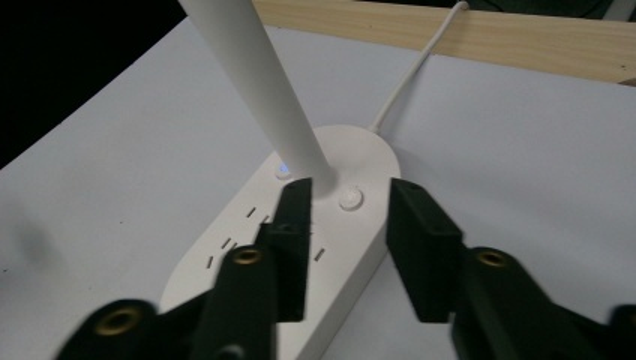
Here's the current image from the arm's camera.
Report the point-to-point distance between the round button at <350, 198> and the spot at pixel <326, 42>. 0.22 m
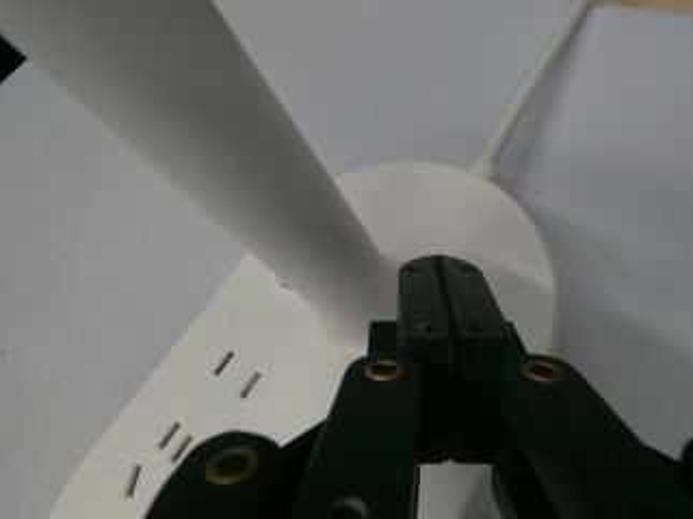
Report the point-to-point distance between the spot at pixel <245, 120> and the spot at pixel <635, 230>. 0.13 m
